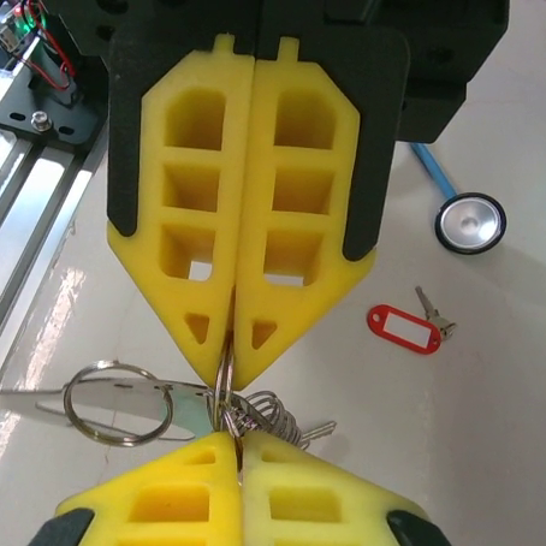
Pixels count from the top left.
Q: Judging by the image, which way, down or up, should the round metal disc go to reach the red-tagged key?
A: down
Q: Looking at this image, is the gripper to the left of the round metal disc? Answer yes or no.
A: yes
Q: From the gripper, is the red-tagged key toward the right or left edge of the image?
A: right
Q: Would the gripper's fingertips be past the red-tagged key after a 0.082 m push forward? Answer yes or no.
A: no
